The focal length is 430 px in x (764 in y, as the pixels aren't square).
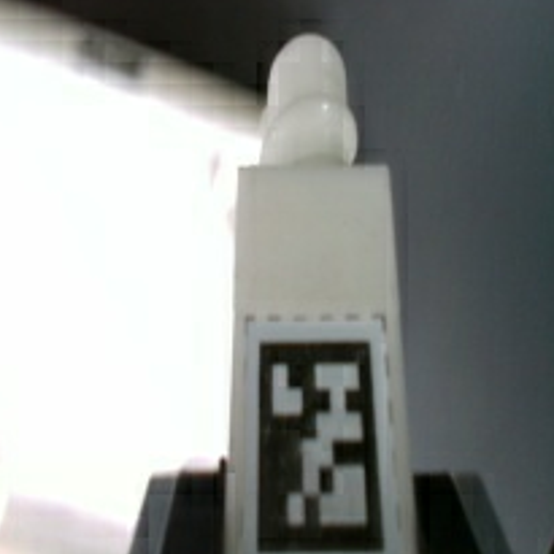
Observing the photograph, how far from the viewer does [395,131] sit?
0.605 ft

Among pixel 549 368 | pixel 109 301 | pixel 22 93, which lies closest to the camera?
pixel 22 93

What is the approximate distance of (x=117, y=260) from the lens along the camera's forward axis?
0.191 metres

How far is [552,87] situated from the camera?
184 millimetres

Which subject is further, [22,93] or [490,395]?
[490,395]

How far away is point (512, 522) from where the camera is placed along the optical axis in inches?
9.64

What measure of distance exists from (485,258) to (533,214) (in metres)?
0.024

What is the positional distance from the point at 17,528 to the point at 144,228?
0.121 m

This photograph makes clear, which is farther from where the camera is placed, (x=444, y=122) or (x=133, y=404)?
(x=133, y=404)

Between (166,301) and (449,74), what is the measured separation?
0.137 metres

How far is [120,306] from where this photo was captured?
19.6cm

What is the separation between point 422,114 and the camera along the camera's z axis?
0.602 feet

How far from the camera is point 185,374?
207mm

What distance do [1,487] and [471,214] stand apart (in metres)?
0.242

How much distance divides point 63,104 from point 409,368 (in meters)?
0.171

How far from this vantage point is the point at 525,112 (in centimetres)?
18.6

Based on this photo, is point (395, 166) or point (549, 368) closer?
point (395, 166)

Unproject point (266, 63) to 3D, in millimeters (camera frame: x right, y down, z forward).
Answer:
(-4, -49, 173)

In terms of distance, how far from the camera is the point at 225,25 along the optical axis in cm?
16.9

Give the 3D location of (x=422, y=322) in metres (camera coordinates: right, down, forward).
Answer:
(0.072, 0.013, 0.209)

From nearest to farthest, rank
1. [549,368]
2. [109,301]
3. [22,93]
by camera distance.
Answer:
[22,93]
[109,301]
[549,368]

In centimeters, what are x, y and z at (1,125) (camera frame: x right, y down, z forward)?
(-11.0, -3.4, 17.2)
